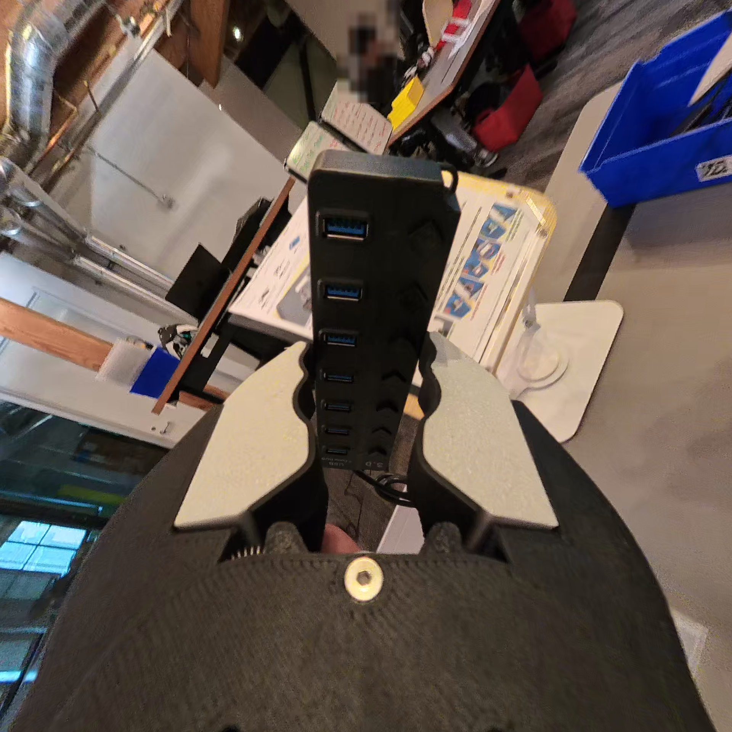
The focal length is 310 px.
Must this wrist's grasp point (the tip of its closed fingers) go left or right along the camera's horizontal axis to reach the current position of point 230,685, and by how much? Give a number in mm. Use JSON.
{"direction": "left", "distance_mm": 18}

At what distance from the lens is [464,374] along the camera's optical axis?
0.10 metres

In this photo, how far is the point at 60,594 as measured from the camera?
4.32 metres

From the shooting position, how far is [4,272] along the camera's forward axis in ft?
8.68

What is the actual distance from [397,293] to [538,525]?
0.08 meters

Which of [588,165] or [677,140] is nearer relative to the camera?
[677,140]

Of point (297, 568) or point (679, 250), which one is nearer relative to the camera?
point (297, 568)

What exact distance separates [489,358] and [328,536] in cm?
24.6

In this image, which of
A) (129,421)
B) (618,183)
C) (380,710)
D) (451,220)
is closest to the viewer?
(380,710)

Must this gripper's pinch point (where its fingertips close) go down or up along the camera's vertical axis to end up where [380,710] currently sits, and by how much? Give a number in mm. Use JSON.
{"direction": "down", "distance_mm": 52}

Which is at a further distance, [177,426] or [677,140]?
[177,426]

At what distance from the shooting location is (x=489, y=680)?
0.04 m

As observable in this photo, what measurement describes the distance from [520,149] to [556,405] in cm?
259.9

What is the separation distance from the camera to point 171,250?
3.71 metres

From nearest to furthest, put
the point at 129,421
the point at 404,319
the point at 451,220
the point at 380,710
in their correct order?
the point at 380,710 < the point at 451,220 < the point at 404,319 < the point at 129,421

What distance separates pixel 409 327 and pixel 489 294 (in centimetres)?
30.7

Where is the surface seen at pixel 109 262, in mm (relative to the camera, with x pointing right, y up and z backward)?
(-2870, 1161, -3443)

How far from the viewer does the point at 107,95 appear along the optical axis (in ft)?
10.39

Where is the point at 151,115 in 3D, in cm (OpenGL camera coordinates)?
(-244.0, 284.2, -348.7)

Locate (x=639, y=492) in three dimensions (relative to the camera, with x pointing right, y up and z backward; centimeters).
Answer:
(30.1, -13.8, -33.7)

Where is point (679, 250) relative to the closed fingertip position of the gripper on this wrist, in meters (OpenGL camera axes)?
(0.423, 0.145, -0.272)

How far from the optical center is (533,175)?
1990 millimetres

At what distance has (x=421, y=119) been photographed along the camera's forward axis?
84.42 inches

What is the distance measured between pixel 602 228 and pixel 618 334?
21.9cm

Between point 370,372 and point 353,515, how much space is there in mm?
1905

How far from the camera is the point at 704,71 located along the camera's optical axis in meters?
0.46

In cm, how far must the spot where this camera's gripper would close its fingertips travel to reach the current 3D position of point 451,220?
6.6
